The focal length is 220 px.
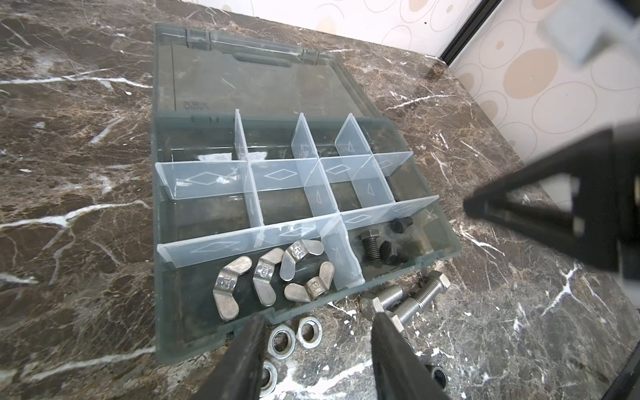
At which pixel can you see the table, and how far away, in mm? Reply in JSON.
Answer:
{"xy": [69, 207], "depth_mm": 196}

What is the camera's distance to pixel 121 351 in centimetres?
16.6

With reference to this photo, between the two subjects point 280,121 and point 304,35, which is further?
point 304,35

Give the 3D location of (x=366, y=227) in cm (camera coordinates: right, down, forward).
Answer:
(6.2, 3.4, 28.9)

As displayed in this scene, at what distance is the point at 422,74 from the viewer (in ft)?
1.881

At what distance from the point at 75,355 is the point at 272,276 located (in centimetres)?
14.4

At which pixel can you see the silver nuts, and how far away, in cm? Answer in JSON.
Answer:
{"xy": [273, 343], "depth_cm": 19.3}

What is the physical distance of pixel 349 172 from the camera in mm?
289

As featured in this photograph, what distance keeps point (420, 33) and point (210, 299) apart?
0.779 metres

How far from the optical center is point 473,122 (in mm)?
545

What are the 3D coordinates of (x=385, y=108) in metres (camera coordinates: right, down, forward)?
(0.130, -0.164, 0.439)

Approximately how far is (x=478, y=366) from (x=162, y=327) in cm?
31.8

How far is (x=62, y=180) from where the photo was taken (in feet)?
0.667

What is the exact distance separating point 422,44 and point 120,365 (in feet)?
2.836

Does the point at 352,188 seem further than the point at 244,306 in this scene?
Yes

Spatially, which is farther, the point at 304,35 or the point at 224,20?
the point at 304,35

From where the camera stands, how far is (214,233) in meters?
0.224

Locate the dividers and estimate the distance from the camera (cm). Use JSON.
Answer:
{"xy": [325, 204], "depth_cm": 23.6}

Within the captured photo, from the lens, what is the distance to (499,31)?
60.5cm

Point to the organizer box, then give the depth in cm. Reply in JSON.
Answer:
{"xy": [187, 329], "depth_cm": 18.3}

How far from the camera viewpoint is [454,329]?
0.265m
